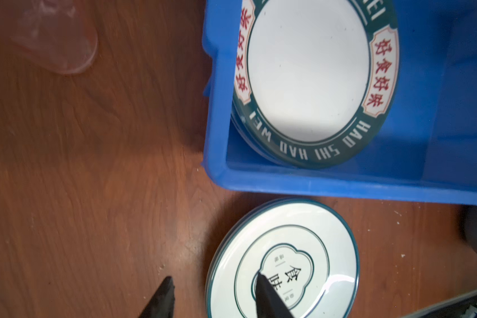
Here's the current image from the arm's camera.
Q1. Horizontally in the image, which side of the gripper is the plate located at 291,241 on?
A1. Right

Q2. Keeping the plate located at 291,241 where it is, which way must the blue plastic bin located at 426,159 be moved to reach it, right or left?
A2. Left

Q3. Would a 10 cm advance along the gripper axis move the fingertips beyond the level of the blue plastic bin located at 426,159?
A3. No

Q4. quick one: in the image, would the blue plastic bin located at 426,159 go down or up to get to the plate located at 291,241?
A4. Down

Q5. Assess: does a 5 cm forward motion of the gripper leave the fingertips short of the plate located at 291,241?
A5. Yes

